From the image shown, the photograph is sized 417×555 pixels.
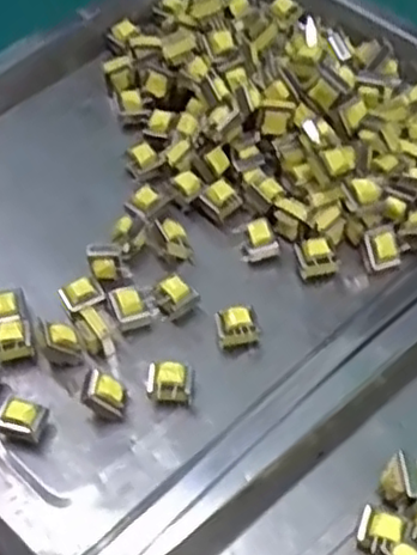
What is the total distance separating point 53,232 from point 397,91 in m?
0.203

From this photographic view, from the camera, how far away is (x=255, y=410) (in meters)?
0.337

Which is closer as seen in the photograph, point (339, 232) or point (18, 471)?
point (18, 471)

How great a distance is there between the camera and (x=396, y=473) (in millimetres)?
317

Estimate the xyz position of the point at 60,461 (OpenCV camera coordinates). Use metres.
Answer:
(-0.066, 0.082, 0.341)

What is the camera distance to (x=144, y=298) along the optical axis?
384 mm

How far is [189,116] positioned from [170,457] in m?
0.196

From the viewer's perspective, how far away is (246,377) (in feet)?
1.197

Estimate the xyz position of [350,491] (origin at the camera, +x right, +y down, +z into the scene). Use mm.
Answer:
(61, 92, 329)

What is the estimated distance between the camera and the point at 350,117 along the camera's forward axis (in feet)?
1.443

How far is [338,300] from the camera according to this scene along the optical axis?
0.394m

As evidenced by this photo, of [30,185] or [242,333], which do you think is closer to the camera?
[242,333]

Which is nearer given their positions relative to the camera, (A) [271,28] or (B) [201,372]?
(B) [201,372]

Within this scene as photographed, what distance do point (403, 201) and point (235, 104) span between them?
104 millimetres

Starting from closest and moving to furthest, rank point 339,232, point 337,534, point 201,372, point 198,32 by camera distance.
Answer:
point 337,534
point 201,372
point 339,232
point 198,32

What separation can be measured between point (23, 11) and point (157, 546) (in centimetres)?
57.9

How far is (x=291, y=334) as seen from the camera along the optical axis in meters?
0.381

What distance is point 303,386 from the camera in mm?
340

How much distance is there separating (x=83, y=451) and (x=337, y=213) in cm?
17.9

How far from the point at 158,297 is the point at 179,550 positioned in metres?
0.132

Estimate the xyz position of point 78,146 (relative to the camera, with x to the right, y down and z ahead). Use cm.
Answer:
(-7.4, -7.3, 46.4)

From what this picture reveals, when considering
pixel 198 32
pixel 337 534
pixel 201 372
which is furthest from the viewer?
pixel 198 32

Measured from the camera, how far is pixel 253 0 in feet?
1.578
